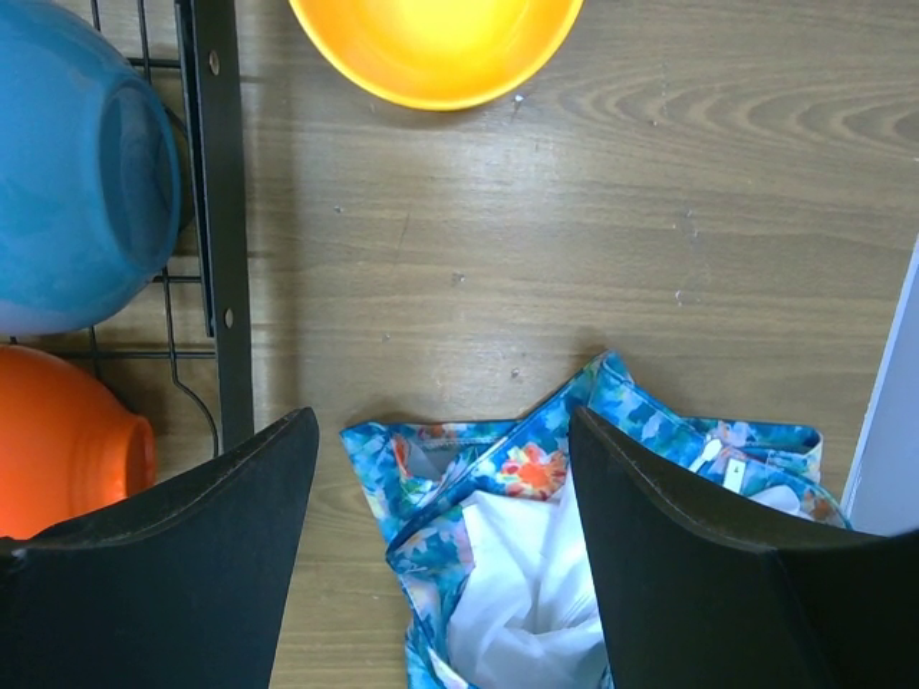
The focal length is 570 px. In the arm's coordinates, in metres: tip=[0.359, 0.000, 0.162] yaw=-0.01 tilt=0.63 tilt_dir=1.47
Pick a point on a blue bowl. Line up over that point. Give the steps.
Blue bowl: pixel (91, 194)
Spot straight below the gripper: (433, 318)
Gap right in the picture ≈ -0.105 m
Gap up in the picture ≈ 0.061 m
Picture right, in the arm's axes = (cos(yaw), sin(yaw)) = (cos(-0.01), sin(-0.01)) = (1.000, -0.010)
Picture up, in the arm's axes = (-sin(yaw), cos(yaw)) = (0.010, 1.000)
Move = gap right × picture right + gap up × picture up = -0.105 × (1.000, -0.010) + 0.061 × (0.010, 1.000) = (-0.104, 0.062) m
Goal = tip + move = (0.359, 0.000) + (-0.104, 0.062) = (0.255, 0.062) m
Length of the move = √((-0.104)² + 0.062²) = 0.121 m
Lined up before the move (within 0.02 m)? 0.121 ≥ 0.02, so no
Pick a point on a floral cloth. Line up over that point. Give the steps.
Floral cloth: pixel (420, 470)
Spot straight below the gripper: (433, 318)
Gap right in the picture ≈ -0.009 m
Gap up in the picture ≈ -0.066 m
Picture right, in the arm's axes = (cos(yaw), sin(yaw)) = (cos(-0.01), sin(-0.01)) = (1.000, -0.010)
Picture up, in the arm's axes = (-sin(yaw), cos(yaw)) = (0.010, 1.000)
Move = gap right × picture right + gap up × picture up = -0.009 × (1.000, -0.010) + (-0.066) × (0.010, 1.000) = (-0.010, -0.066) m
Goal = tip + move = (0.359, 0.000) + (-0.010, -0.066) = (0.349, -0.066) m
Length of the move = √((-0.010)² + (-0.066)²) = 0.067 m
Lined up before the move (within 0.02 m)? 0.067 ≥ 0.02, so no
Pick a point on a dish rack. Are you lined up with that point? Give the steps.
Dish rack: pixel (196, 61)
Spot straight below the gripper: (433, 318)
Gap right in the picture ≈ -0.080 m
Gap up in the picture ≈ 0.105 m
Picture right, in the arm's axes = (cos(yaw), sin(yaw)) = (cos(-0.01), sin(-0.01)) = (1.000, -0.010)
Picture up, in the arm's axes = (-sin(yaw), cos(yaw)) = (0.010, 1.000)
Move = gap right × picture right + gap up × picture up = -0.080 × (1.000, -0.010) + 0.105 × (0.010, 1.000) = (-0.079, 0.106) m
Goal = tip + move = (0.359, 0.000) + (-0.079, 0.106) = (0.280, 0.106) m
Length of the move = √((-0.079)² + 0.106²) = 0.132 m
Lined up (within 0.02 m)? 0.132 ≥ 0.02, so no
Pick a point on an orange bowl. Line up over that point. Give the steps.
Orange bowl: pixel (422, 53)
Spot straight below the gripper: (433, 318)
Gap right in the picture ≈ -0.002 m
Gap up in the picture ≈ 0.119 m
Picture right, in the arm's axes = (cos(yaw), sin(yaw)) = (cos(-0.01), sin(-0.01)) = (1.000, -0.010)
Picture up, in the arm's axes = (-sin(yaw), cos(yaw)) = (0.010, 1.000)
Move = gap right × picture right + gap up × picture up = -0.002 × (1.000, -0.010) + 0.119 × (0.010, 1.000) = (-0.001, 0.119) m
Goal = tip + move = (0.359, 0.000) + (-0.001, 0.119) = (0.358, 0.119) m
Length of the move = √((-0.001)² + 0.119²) = 0.119 m
Lined up before the move (within 0.02 m)? 0.119 ≥ 0.02, so no
